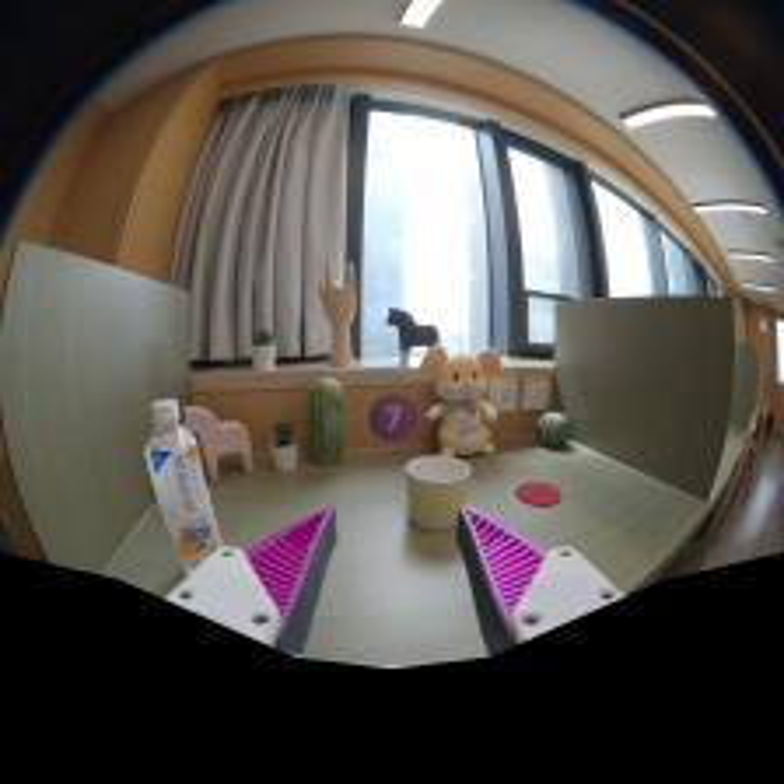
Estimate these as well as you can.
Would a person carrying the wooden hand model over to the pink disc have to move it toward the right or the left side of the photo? Right
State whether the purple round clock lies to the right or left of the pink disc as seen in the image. Left
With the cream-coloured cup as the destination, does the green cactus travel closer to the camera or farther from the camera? Closer
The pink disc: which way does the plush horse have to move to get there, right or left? Right
